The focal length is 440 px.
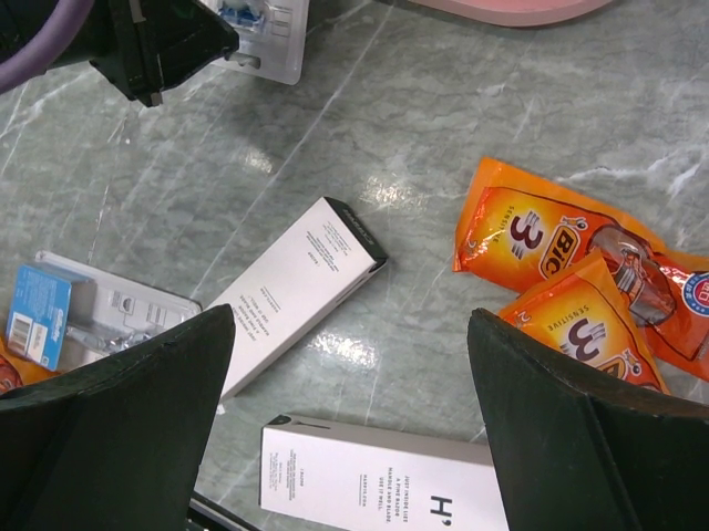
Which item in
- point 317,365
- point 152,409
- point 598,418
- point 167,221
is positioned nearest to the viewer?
point 598,418

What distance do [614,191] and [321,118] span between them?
201mm

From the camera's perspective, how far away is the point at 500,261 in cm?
26.1

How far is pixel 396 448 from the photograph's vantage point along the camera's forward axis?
266 millimetres

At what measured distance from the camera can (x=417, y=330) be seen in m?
0.294

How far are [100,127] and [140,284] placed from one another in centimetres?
15.0

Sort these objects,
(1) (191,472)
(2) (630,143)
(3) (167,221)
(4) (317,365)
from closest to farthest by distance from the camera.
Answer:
1. (1) (191,472)
2. (2) (630,143)
3. (4) (317,365)
4. (3) (167,221)

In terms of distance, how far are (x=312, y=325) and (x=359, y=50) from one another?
0.199m

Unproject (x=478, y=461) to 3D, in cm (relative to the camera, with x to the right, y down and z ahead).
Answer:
(6.7, 11.6, 25.3)

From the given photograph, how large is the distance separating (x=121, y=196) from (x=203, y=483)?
253 millimetres

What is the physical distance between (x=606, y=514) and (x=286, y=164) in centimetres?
30.0

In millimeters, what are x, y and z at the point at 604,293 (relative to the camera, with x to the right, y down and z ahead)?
(128, 16, 230)

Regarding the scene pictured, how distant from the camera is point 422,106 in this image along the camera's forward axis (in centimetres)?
29.6

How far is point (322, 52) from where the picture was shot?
32.0cm

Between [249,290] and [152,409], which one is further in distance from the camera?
[249,290]

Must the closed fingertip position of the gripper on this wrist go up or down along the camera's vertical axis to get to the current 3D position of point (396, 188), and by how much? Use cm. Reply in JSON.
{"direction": "up", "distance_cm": 7.0}

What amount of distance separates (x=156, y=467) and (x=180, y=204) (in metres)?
0.298

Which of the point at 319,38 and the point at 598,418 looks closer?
the point at 598,418

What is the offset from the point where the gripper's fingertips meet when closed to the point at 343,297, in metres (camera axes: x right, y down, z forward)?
(-0.007, 0.004, 0.144)

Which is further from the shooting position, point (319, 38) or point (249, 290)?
point (319, 38)

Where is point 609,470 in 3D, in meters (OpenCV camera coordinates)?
(0.036, 0.030, 0.063)

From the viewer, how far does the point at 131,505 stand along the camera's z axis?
87 mm

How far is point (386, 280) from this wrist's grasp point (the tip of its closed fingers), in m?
0.154

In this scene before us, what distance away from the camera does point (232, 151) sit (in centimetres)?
34.4

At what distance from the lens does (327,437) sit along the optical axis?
279mm

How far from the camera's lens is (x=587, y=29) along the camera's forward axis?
0.264 metres

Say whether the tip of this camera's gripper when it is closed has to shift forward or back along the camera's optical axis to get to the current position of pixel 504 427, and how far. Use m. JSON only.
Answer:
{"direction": "back", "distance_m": 0.039}
